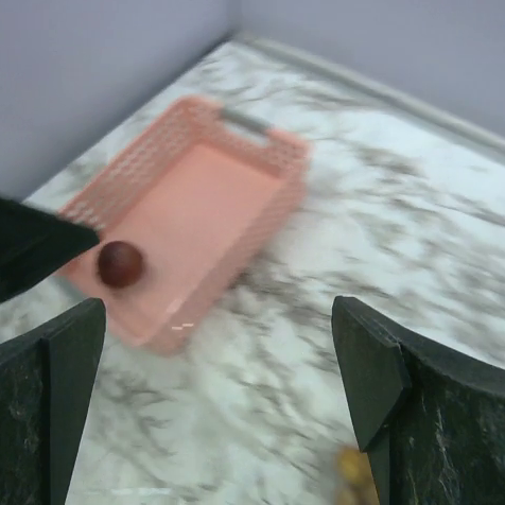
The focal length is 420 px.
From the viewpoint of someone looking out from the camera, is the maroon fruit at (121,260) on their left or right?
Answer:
Left
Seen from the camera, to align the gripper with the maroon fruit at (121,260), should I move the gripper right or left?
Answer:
Left
